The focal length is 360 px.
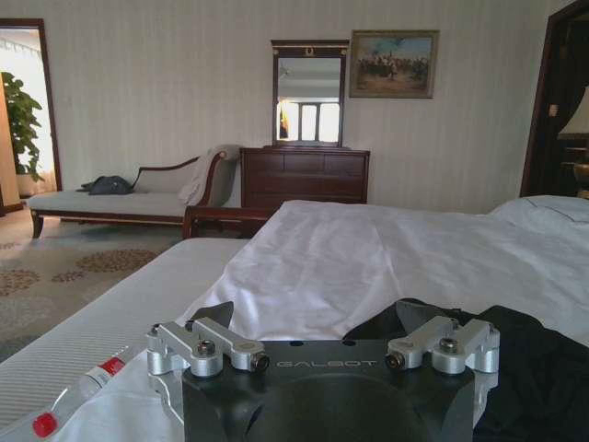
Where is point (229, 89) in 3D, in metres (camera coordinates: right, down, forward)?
(-0.654, -1.338, 3.567)

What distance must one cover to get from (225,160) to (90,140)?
1.718 metres

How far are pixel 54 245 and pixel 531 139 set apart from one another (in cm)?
436.1

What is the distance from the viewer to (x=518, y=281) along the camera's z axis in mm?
831

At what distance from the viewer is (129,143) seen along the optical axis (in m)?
3.760

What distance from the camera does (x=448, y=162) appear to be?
11.599 feet

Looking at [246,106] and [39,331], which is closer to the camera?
[39,331]

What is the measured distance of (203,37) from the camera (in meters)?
3.481

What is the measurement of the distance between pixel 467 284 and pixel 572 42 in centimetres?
340.1

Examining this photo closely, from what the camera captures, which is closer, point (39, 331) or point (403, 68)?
point (39, 331)

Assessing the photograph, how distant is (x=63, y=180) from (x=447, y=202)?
13.265 ft

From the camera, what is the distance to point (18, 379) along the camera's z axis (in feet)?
2.344

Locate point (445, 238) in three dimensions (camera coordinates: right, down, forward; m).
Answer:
(0.491, 0.041, 1.185)

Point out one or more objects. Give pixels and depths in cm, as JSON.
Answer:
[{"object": "clothes", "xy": [542, 368], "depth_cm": 40.6}]

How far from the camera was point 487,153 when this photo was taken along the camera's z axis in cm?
348.5

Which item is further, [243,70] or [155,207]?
[243,70]

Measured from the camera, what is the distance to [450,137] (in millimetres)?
3490

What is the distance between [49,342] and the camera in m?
0.853
